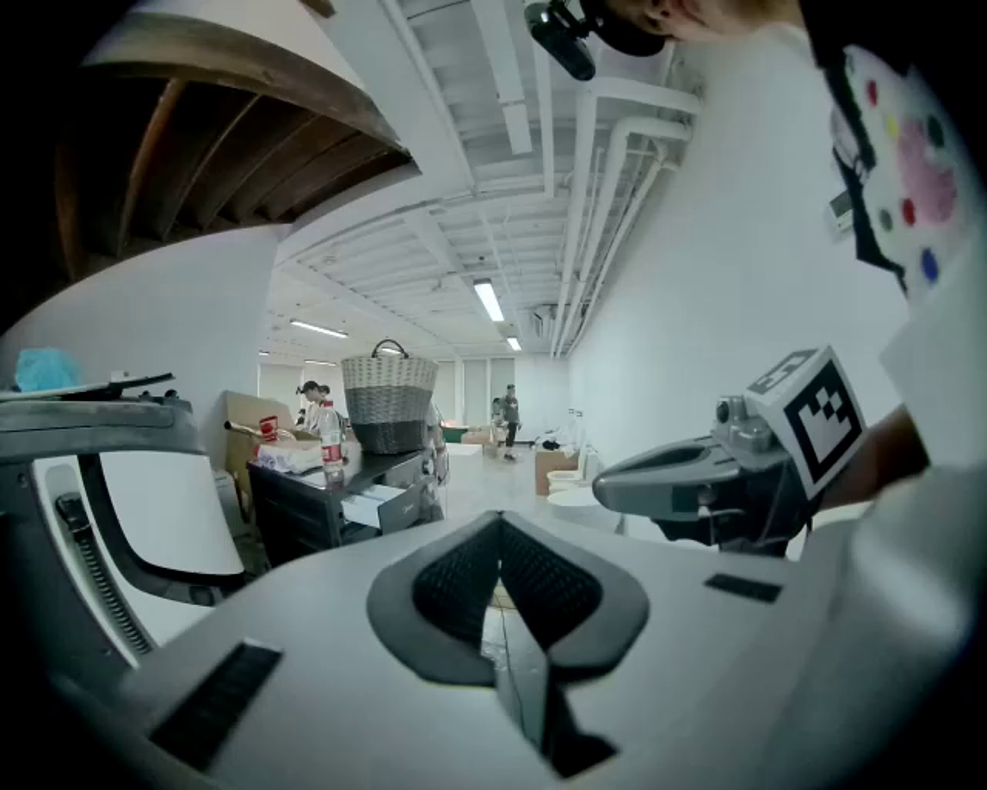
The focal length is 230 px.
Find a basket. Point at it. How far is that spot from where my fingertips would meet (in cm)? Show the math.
Where the fingertips would meet: pixel (509, 503), depth ≈ 11.0 cm
Basket: pixel (389, 391), depth ≈ 88.4 cm
Forward = object depth - fingertip depth = 88.4 - 11.0 = 77.4 cm
Right of the fingertips ≈ -42.3 cm
Down from the fingertips ≈ -7.6 cm
Distance = sqrt(forward^2 + right^2 + down^2) = sqrt(77.4^2 + (-42.3)^2 + (-7.6)^2) = 88.5 cm
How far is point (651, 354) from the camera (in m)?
1.349
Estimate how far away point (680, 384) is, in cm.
101.7
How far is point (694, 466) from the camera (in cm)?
11.9
